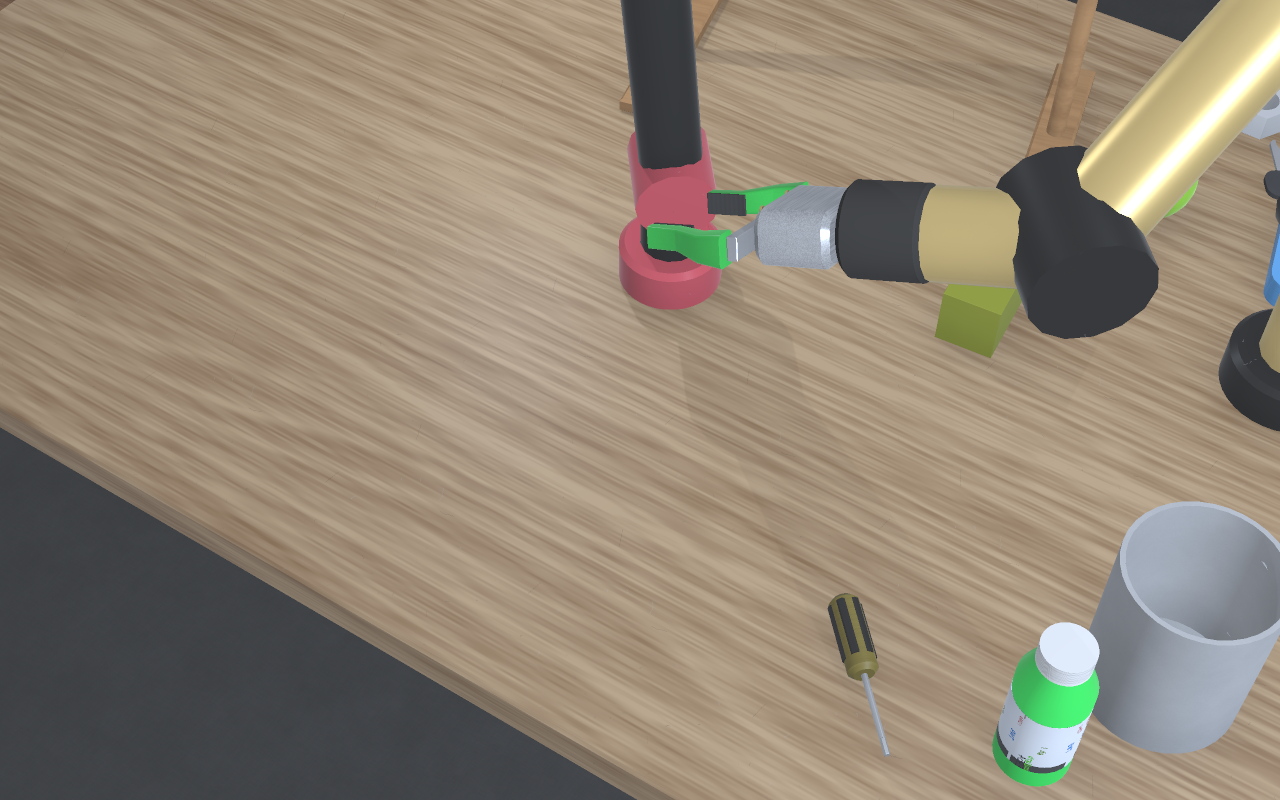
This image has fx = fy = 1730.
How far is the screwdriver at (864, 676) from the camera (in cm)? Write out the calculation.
True size: about 9.9 cm
Opposite edges: (840, 594), (888, 755)
Size in pixels = sqrt((888 - 840)^2 + (755 - 594)^2) = 168 px
Distance from the camera = focal length * true size / size in pixels = 1730 * 9.9 / 168 = 101.9 cm
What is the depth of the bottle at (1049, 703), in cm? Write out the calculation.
True size: about 4.2 cm
Opposite edges: (1009, 690), (1089, 717)
Size in pixels = sqrt((1089 - 1009)^2 + (717 - 690)^2) = 84 px
Distance from the camera = focal length * true size / size in pixels = 1730 * 4.2 / 84 = 86.5 cm
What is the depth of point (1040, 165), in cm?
84.0
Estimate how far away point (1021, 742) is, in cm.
91.8
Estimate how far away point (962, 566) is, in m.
1.038
